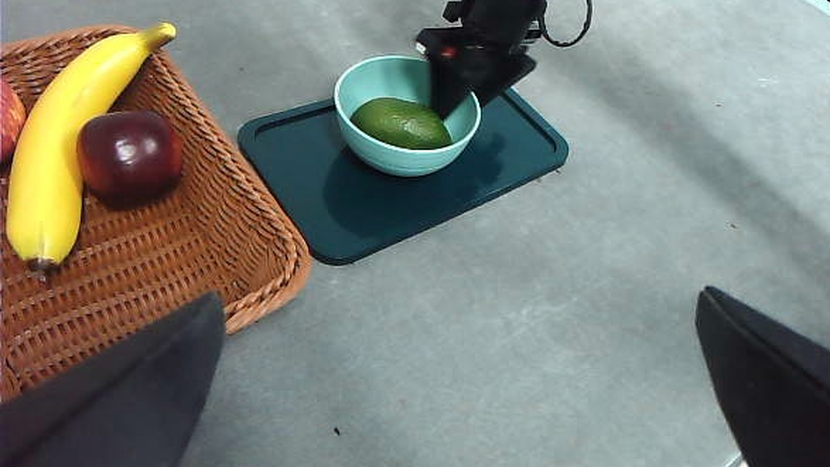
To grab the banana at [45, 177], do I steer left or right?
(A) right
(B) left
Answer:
(B) left
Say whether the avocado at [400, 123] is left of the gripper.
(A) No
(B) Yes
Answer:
(B) Yes
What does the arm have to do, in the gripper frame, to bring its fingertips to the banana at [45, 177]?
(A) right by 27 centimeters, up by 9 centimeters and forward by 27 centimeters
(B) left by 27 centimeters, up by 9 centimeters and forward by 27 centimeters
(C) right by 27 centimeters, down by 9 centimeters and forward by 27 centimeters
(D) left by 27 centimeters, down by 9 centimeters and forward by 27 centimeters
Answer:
(D) left by 27 centimeters, down by 9 centimeters and forward by 27 centimeters
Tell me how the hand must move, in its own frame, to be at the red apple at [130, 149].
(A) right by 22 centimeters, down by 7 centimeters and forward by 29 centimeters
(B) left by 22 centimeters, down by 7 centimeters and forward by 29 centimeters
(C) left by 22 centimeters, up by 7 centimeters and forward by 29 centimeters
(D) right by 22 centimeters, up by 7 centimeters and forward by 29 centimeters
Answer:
(B) left by 22 centimeters, down by 7 centimeters and forward by 29 centimeters
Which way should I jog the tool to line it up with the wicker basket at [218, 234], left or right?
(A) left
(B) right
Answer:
(A) left
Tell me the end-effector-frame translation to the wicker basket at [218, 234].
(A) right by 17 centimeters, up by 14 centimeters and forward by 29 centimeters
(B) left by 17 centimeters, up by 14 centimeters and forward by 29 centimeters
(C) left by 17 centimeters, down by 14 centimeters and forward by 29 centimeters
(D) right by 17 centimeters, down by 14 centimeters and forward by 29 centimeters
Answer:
(C) left by 17 centimeters, down by 14 centimeters and forward by 29 centimeters
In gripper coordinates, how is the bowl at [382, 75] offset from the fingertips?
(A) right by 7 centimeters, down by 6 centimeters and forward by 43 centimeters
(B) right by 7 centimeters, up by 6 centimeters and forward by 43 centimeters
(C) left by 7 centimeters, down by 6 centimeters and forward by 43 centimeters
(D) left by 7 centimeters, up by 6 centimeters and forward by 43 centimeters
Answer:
(C) left by 7 centimeters, down by 6 centimeters and forward by 43 centimeters
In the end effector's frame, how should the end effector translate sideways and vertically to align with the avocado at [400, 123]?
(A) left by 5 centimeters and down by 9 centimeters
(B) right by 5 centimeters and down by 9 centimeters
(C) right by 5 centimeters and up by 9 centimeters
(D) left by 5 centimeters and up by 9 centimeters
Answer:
(A) left by 5 centimeters and down by 9 centimeters
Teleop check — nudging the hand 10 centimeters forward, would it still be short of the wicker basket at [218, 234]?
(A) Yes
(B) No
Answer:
(A) Yes
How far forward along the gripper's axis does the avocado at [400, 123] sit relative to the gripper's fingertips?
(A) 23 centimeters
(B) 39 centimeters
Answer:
(B) 39 centimeters
